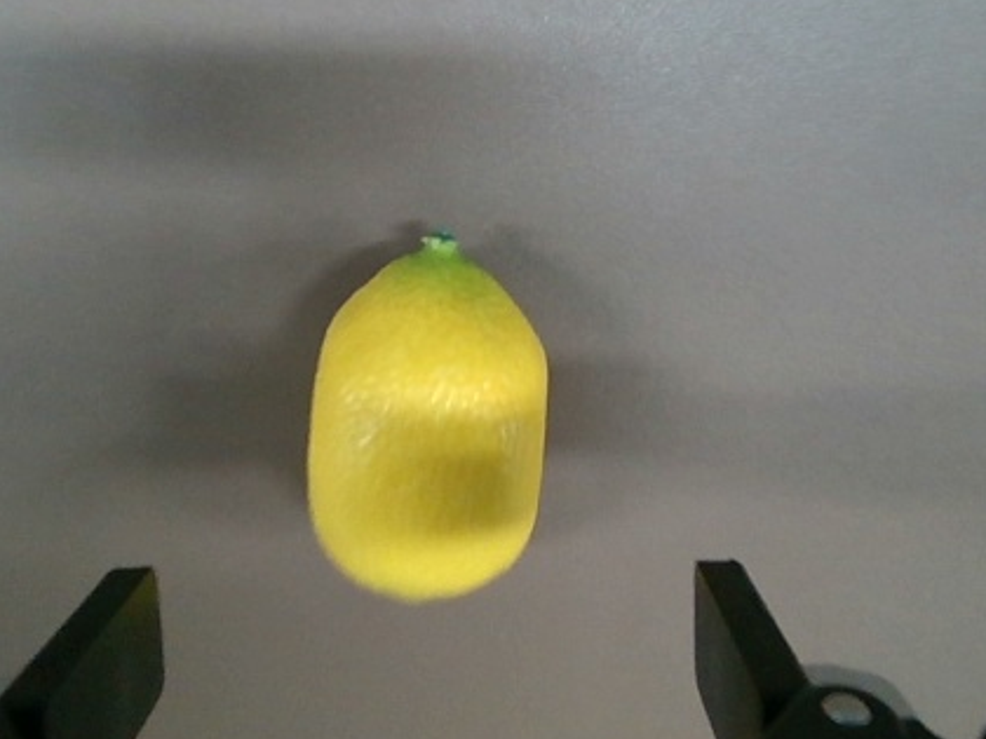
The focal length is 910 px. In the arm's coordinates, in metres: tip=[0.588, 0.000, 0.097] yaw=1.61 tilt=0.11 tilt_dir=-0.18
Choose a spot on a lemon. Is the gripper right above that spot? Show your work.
Lemon: at (428, 395)
Going straight down, the gripper lands at: (444, 466)
Error right in the picture ≈ -0.003 m
Error up in the picture ≈ 0.016 m
Picture right, in the arm's axes = (cos(yaw), sin(yaw)) = (cos(1.61), sin(1.61)) = (-0.039, 0.999)
Picture up, in the arm's axes = (-sin(yaw), cos(yaw)) = (-0.999, -0.039)
Move = error right × picture right + error up × picture up = -0.003 × (-0.039, 0.999) + 0.016 × (-0.999, -0.039) = (-0.016, -0.004) m
Target = tip + move = (0.588, 0.000) + (-0.016, -0.004) = (0.572, -0.004) m
Distance to move = √((-0.016)² + (-0.004)²) = 0.016 m
Lined up (within 0.02 m)? 0.016 < 0.02, so yes
